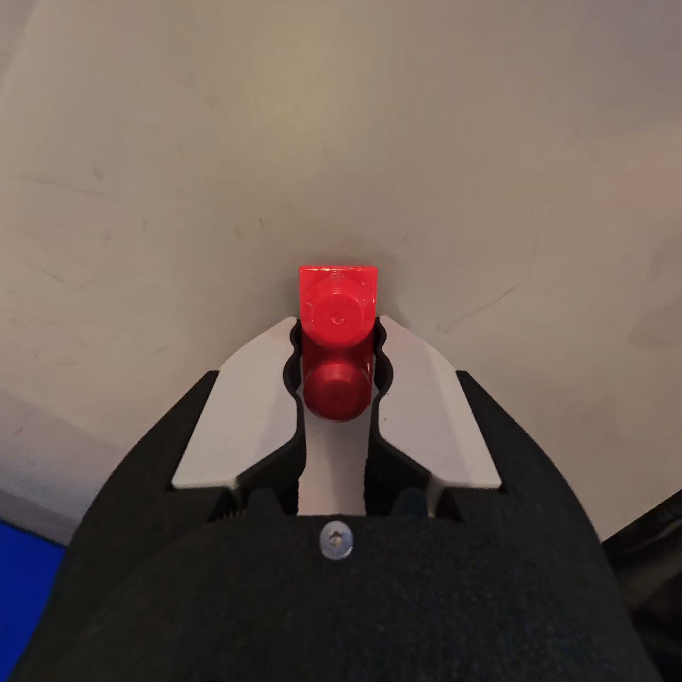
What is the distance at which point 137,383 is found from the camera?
0.154m

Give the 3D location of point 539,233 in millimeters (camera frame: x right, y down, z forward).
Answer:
(95, -51, 137)

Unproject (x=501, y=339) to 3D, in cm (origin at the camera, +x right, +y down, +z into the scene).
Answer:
(8.6, -0.1, 15.4)

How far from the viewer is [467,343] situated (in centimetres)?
15.4

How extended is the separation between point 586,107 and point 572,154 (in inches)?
0.67

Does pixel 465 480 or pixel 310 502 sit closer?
pixel 465 480

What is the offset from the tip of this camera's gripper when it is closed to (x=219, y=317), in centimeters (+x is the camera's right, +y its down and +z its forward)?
(-6.0, -0.2, 0.1)

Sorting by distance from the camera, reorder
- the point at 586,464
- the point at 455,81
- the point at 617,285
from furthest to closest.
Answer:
the point at 586,464 > the point at 617,285 > the point at 455,81

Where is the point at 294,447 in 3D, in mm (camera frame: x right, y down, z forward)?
(-11, 26, 70)

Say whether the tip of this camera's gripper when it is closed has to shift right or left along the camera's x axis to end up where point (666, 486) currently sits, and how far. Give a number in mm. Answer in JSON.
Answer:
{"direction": "right", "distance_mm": 222}

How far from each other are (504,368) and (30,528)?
0.309 metres

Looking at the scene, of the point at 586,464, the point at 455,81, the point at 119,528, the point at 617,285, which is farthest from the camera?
the point at 586,464

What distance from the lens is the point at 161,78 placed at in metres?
0.112

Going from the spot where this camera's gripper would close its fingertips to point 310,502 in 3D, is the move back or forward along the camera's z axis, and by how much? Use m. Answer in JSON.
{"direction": "forward", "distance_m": 0.043}

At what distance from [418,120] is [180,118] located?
0.098 m

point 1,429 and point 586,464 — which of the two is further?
point 586,464

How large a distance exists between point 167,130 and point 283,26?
0.060m

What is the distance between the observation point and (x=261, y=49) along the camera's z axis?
110mm

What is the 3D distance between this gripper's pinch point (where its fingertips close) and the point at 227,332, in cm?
5.7

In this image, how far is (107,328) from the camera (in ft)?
0.469

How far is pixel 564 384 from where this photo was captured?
0.165m

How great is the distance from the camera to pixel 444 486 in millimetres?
61

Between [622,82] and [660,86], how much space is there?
1.7 cm

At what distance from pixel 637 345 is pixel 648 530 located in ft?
0.801

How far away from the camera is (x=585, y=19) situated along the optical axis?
111 mm

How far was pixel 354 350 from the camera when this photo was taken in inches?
4.54
